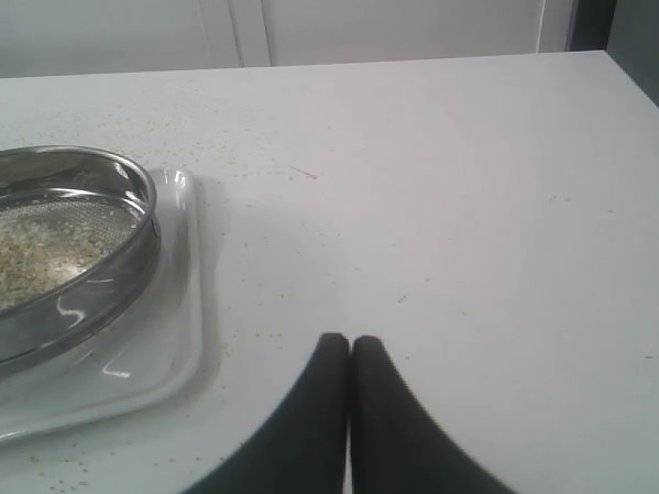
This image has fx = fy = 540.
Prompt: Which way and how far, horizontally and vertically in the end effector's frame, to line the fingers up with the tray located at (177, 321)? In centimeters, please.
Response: 10.8 centimeters left, then 10.4 centimeters down

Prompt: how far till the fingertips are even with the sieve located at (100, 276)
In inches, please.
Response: 7.5 inches

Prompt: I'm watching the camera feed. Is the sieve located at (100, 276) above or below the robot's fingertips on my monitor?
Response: above

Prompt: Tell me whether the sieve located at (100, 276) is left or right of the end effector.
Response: left

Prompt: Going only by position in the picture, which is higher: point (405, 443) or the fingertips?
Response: the fingertips

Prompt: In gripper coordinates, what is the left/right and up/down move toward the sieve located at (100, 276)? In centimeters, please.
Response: 14.3 centimeters left, then 6.3 centimeters down

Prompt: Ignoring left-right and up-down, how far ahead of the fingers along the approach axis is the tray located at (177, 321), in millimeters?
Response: 207 millimeters

